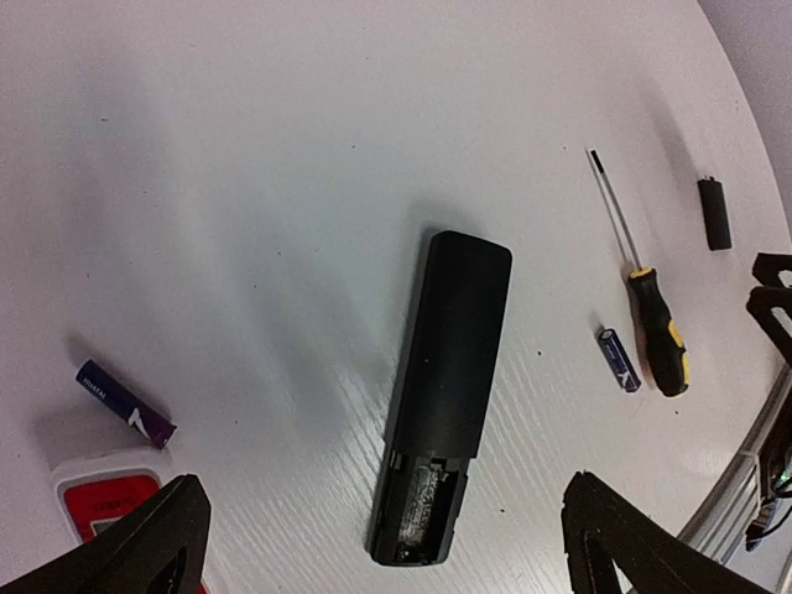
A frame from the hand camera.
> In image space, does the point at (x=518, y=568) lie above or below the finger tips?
In the photo, the point at (x=518, y=568) is below the finger tips.
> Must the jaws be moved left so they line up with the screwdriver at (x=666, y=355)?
Nope.
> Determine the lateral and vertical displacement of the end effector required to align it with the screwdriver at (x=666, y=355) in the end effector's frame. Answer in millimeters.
It's 167mm right and 37mm down in the gripper's frame.
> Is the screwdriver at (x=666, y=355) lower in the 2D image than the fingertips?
Nope.
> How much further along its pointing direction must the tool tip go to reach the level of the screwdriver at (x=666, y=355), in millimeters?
112mm or so.
